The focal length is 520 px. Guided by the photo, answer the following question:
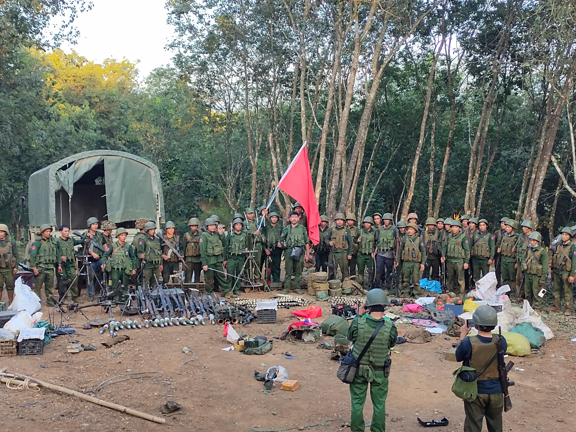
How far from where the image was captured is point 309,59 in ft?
77.3

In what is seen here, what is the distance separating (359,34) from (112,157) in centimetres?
1146

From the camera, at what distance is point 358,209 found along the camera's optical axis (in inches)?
1053

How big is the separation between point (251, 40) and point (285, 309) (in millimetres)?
15351

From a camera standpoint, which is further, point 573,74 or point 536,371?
point 573,74

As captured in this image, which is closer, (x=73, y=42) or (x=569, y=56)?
(x=569, y=56)

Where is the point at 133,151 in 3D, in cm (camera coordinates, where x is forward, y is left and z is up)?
(3052, 908, 380)

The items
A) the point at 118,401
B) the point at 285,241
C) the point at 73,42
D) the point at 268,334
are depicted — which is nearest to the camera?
the point at 118,401

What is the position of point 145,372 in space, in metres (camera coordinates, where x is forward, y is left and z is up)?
(7.47, 2.06, -2.27)

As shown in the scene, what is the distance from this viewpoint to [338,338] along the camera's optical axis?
841 centimetres

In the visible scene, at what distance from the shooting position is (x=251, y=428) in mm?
5766

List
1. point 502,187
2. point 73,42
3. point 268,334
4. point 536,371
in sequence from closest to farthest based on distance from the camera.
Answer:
1. point 536,371
2. point 268,334
3. point 73,42
4. point 502,187

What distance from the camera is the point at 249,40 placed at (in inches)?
909

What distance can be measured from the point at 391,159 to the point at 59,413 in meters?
22.0

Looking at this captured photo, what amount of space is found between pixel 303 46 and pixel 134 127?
1378 centimetres

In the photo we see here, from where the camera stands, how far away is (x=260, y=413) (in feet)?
20.2

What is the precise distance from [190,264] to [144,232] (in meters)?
1.39

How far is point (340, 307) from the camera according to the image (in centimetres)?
1048

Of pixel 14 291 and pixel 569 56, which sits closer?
pixel 14 291

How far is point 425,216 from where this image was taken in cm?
2698

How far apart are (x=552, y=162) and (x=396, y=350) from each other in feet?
53.5

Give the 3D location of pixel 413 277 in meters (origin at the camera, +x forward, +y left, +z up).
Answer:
(12.65, -3.08, -1.51)

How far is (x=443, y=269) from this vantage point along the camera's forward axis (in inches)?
534
